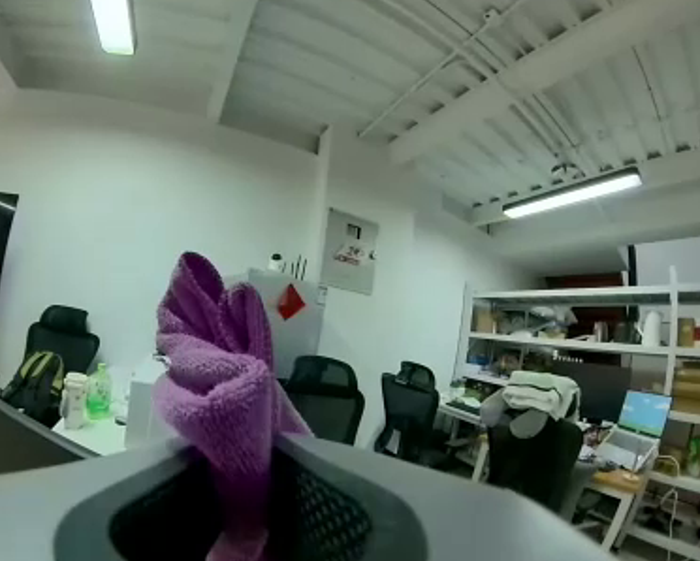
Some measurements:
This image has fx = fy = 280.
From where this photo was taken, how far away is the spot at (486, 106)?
It's about 1.63 meters away.
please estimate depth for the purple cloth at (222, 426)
Around 0.06 meters.
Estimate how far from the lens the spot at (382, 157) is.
Its depth is about 2.38 meters.
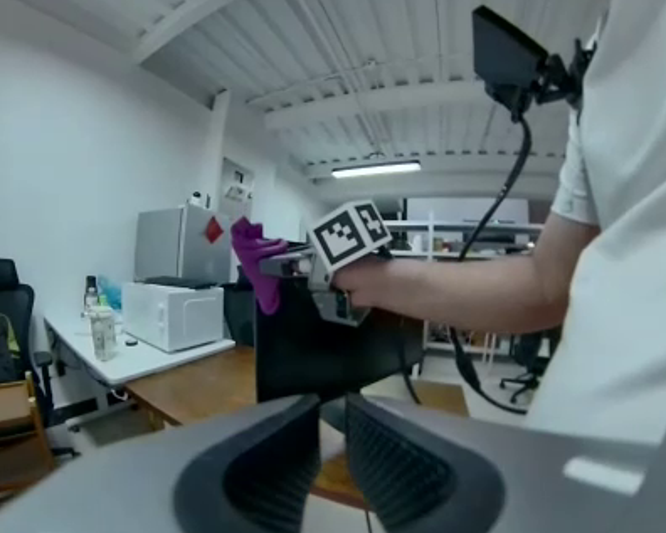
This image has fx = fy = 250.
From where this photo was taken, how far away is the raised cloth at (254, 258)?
It's about 0.38 meters away.
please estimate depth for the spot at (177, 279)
Around 1.05 meters.
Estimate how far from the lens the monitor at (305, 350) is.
Its depth is about 0.49 meters.
